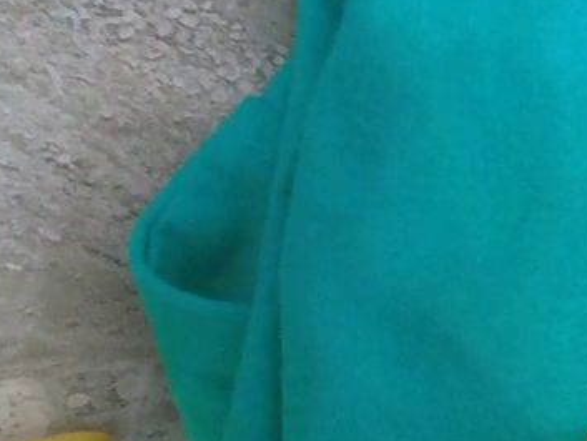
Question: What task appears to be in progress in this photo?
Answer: The task appears to involve handling or folding a piece of fabric.

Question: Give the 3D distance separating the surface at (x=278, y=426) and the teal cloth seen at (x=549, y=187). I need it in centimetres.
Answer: 4.5 centimeters.

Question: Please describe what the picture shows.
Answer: The picture shows a close view of a folded or bunched teal cloth item lying on a mottled grey-brown surface, with a small yellow object partly visible at the bottom left edge.

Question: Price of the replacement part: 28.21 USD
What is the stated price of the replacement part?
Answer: The stated price of the replacement part is 28.21 USD.

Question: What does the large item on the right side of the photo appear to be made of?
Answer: It appears to be made of soft woven or knitted fabric.

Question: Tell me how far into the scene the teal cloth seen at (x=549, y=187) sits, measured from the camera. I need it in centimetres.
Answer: 8.1 centimeters.

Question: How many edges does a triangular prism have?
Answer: Nine edges

